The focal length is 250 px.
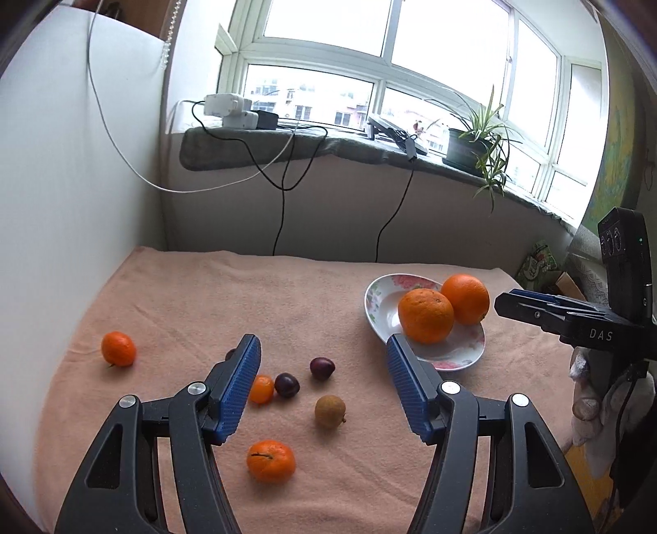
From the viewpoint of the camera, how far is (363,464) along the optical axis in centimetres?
16.6

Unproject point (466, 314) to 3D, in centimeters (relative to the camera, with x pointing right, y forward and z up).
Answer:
(18.4, 28.6, -5.3)

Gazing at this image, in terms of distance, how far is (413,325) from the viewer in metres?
0.273

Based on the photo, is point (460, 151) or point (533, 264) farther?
point (533, 264)

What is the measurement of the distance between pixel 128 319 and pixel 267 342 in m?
0.182

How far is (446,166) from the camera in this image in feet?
1.721

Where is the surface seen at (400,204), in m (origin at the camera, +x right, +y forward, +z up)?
(0.175, 0.539, 0.156)

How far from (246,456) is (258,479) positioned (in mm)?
24

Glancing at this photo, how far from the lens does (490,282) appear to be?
1.550ft

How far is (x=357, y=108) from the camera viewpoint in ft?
3.600

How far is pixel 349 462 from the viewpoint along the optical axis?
0.167 m

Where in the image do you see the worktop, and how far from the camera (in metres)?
(205,296), 0.306 metres

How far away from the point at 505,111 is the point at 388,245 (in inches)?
59.93

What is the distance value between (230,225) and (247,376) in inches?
18.29

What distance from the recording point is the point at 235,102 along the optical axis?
0.386 m

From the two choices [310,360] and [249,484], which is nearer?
[249,484]

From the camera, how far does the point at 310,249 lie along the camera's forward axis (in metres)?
0.563

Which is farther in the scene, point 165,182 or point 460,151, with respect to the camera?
point 460,151
